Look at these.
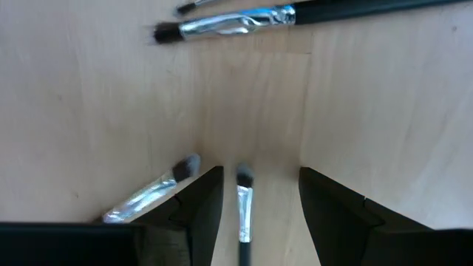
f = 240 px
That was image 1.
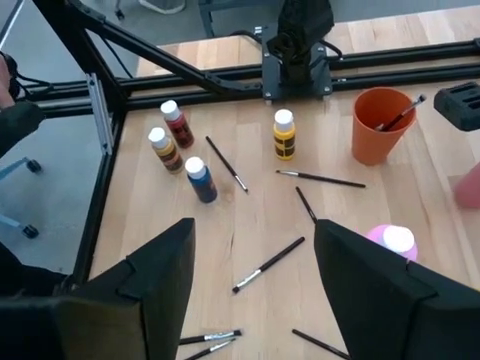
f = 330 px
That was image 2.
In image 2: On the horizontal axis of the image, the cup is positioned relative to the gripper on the right.
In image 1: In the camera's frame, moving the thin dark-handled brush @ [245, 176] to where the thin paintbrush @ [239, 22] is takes 0.1 inches left, 2.4 inches up and 0.8 inches back.
